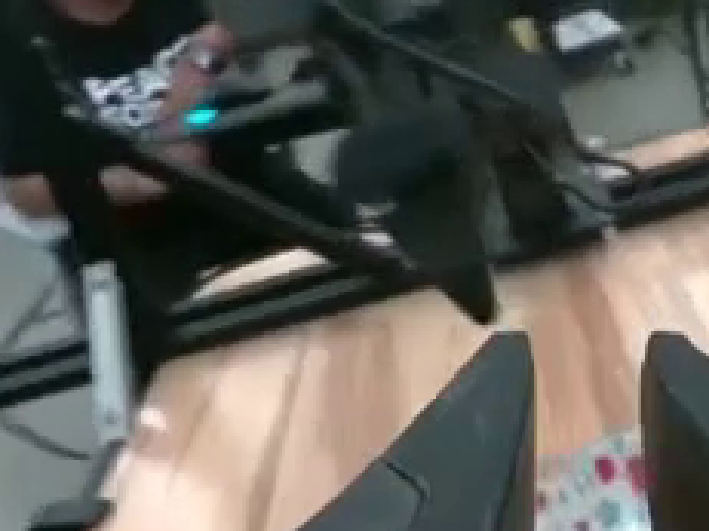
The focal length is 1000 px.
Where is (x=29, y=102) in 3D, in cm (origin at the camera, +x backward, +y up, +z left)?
(-82.0, 13.0, 25.4)

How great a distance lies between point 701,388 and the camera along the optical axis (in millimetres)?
87

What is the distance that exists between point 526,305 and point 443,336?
0.07m

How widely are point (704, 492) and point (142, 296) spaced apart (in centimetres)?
84.8

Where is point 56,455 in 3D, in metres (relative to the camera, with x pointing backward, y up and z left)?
(-0.834, -0.148, 0.230)

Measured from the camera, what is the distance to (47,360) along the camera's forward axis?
0.96 meters

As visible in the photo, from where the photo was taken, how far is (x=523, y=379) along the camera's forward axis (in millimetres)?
94

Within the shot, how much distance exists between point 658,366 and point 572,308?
67.1 cm

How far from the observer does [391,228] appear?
492 millimetres

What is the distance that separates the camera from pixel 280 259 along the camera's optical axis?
0.99 meters

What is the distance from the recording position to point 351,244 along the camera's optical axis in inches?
34.17

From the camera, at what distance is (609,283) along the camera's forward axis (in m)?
0.76

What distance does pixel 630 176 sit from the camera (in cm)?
86.9

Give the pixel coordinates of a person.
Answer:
(133, 4)

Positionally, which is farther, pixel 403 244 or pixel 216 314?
pixel 216 314

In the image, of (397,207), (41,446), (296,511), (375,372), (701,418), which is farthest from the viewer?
(41,446)

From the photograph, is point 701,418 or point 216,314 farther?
point 216,314

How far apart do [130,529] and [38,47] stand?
1.225 ft
